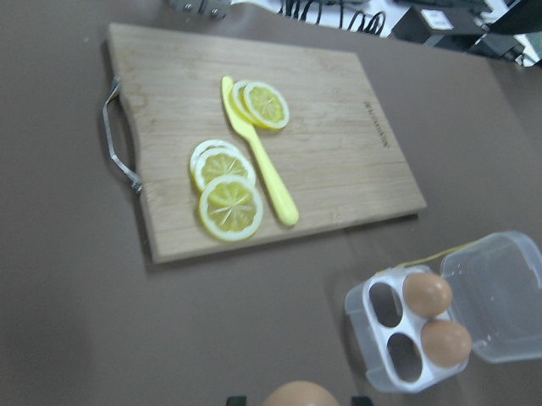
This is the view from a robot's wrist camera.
Query: distance camera the point at column 114, row 79
Give it in millimetres. Format: JSON
Result: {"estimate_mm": 365}
Query: distance camera the point at column 108, row 381
Give it in millimetres. Format: JSON
Result: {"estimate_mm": 269}
Query: distance camera the point at column 128, row 74
Give it in millimetres. Format: JSON
Result: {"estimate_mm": 368}
Query: distance camera the point at column 185, row 96
Give it in millimetres. Format: JSON
Result: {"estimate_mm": 386}
